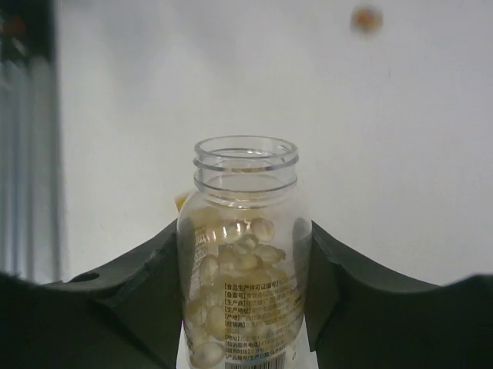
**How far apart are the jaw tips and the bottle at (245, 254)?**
5.6 cm.

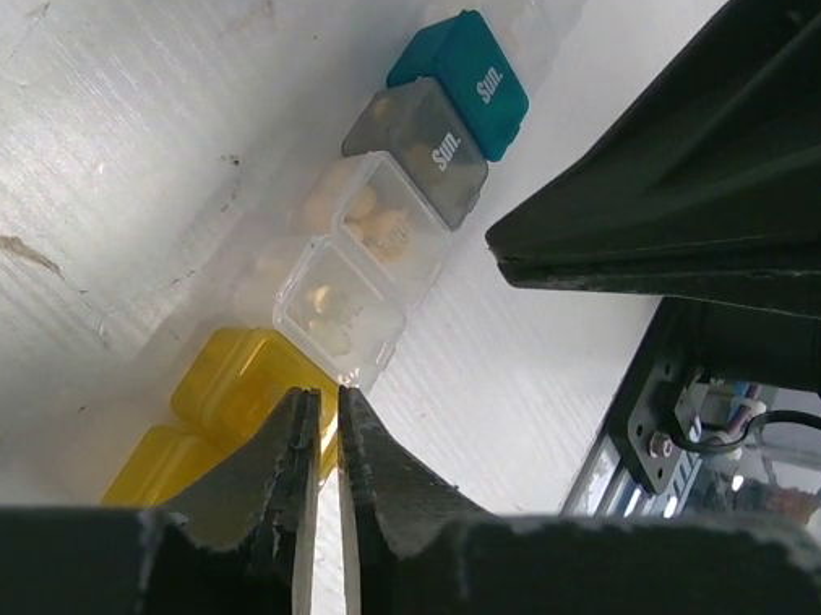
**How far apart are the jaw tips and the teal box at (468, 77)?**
10.3 cm.

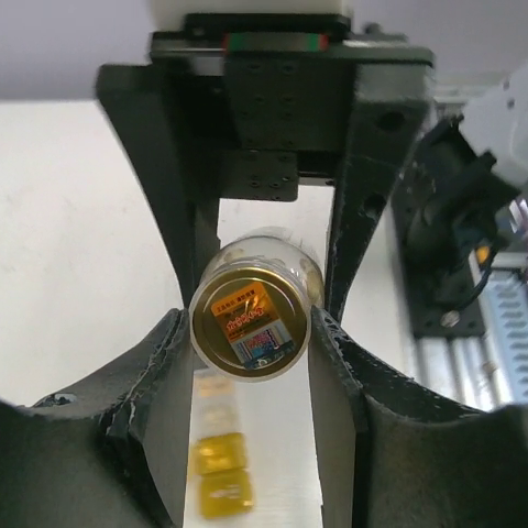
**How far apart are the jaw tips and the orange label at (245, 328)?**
1.3 cm.

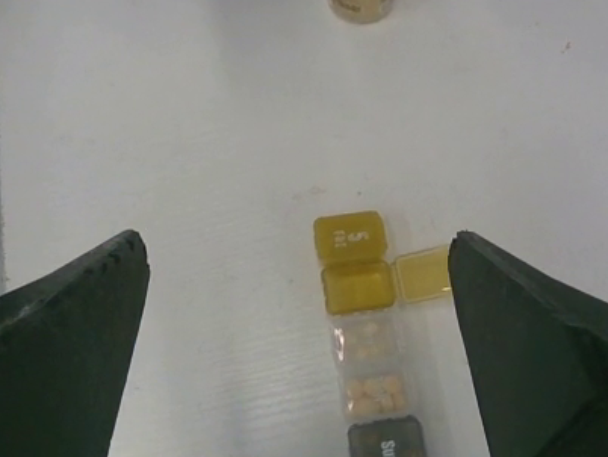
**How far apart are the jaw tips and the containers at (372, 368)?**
20.9 cm.

